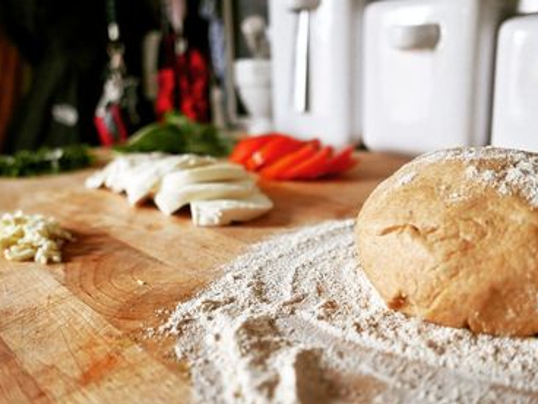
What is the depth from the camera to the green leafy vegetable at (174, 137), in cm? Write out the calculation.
Opposite edges: (115, 145), (229, 151)
Actual span across the line of sight: about 12.4 cm
Span in pixels = sqrt((229 - 115)^2 + (151 - 145)^2) = 114 px
Focal length: about 580 px
Distance = focal length * actual span / span in pixels = 580 * 12.4 / 114 = 63.1 cm
